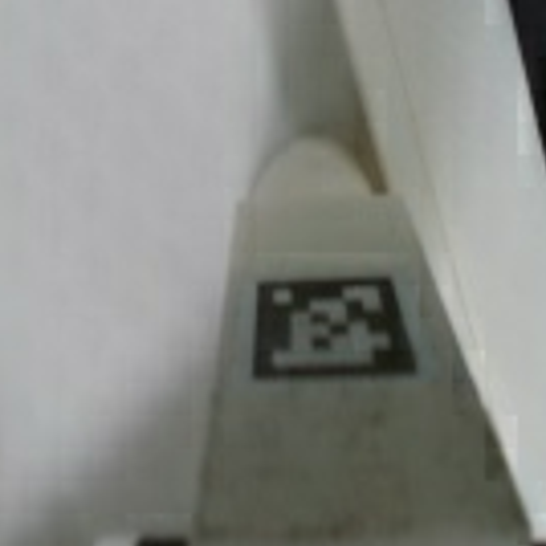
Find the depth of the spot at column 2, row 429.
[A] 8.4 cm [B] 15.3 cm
B
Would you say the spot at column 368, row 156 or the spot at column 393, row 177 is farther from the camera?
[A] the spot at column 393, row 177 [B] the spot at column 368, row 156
B
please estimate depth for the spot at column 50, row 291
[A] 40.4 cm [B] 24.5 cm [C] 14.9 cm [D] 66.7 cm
C
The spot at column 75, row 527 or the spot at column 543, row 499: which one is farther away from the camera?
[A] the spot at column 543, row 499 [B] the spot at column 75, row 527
B
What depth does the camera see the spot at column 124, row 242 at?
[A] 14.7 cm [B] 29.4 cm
A
